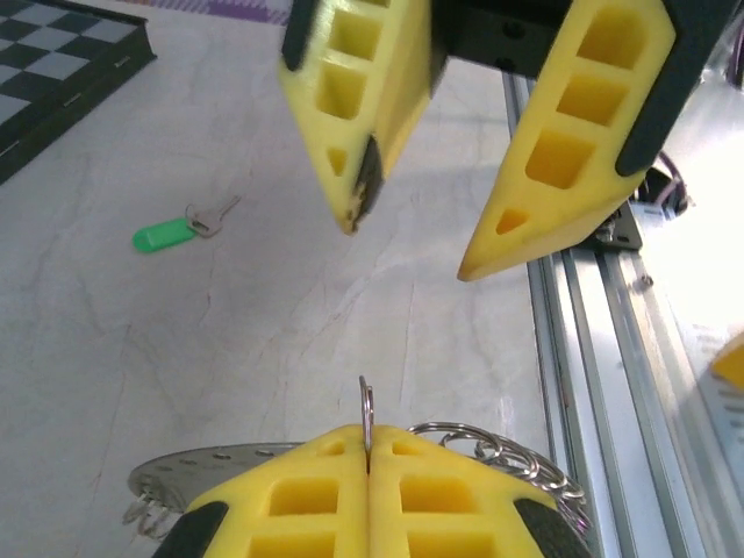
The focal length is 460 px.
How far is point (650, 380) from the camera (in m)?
0.313
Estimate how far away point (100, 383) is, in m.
0.279
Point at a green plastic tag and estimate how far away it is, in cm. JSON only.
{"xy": [151, 238], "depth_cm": 34.6}
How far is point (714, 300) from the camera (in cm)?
36.6
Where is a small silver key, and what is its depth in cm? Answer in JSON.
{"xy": [207, 221], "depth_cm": 36.8}
